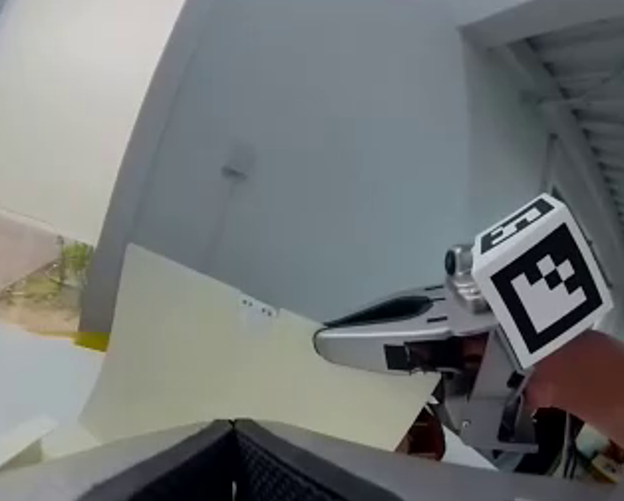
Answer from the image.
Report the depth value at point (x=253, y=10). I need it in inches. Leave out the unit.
36.0
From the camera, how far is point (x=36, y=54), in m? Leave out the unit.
0.806
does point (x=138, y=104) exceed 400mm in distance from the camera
yes
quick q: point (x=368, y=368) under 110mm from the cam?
no
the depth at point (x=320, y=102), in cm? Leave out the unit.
109.0
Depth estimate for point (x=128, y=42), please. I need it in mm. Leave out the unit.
988
